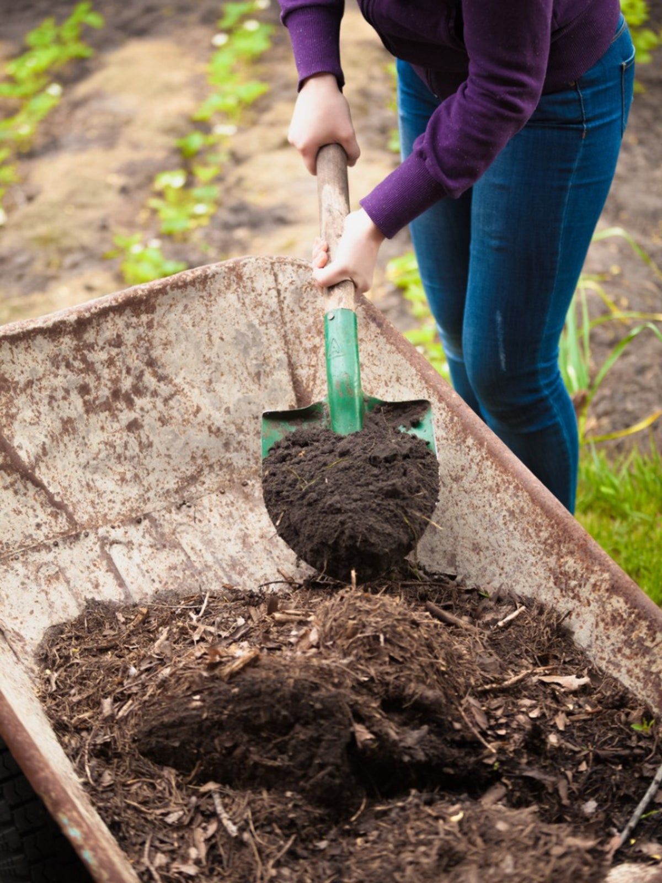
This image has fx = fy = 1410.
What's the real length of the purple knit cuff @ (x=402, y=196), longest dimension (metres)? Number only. 0.09
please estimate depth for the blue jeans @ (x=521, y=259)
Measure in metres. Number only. 1.82
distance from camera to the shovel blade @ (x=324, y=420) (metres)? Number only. 1.88
